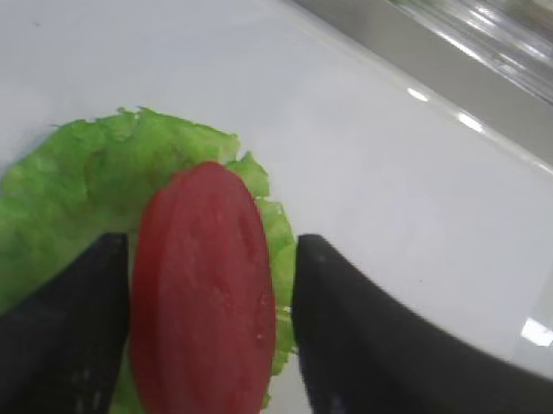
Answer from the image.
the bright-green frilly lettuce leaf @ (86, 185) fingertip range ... 7.8 centimetres
